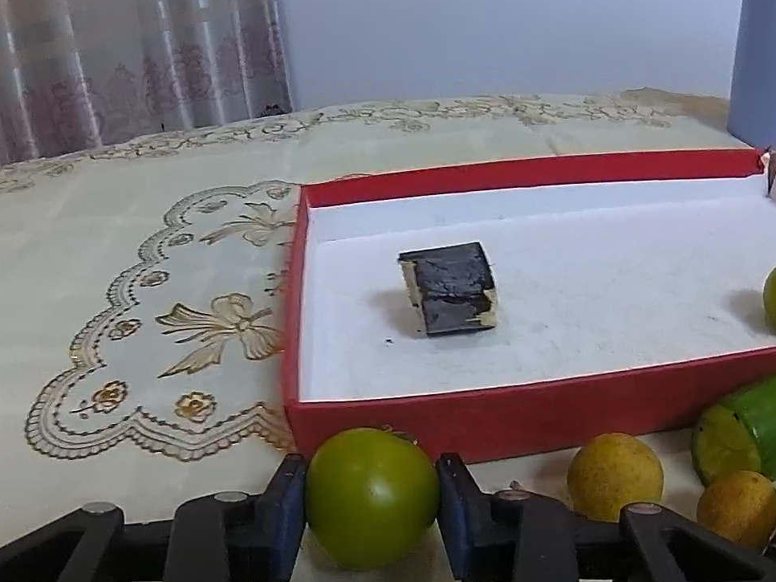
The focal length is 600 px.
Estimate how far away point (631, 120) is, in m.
0.51
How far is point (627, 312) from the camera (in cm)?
24.8
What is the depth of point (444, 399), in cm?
16.7
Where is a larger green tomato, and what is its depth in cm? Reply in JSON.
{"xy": [369, 484], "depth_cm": 12.7}
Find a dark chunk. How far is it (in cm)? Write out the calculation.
Position in the image: (449, 281)
Edges: (442, 247), (455, 332)
Span in the image = √((455 - 442)² + (332 - 247)²) = 86 px
Actual span ≈ 3.4 cm
Depth = focal length · actual span / span in the image = 600 · 3.4 / 86 = 23.7 cm
